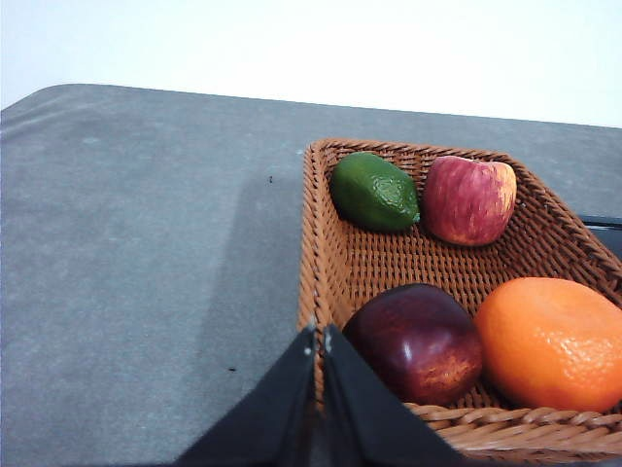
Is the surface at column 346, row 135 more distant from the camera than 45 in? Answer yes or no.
no
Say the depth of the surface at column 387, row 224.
Looks like 14 in.
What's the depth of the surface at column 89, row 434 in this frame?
I'd estimate 9 in.
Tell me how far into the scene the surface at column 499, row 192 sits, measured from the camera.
I'd estimate 13 in.
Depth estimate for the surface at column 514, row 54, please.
I'd estimate 27 in.
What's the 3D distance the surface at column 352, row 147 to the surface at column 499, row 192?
Straight line: 5 in.
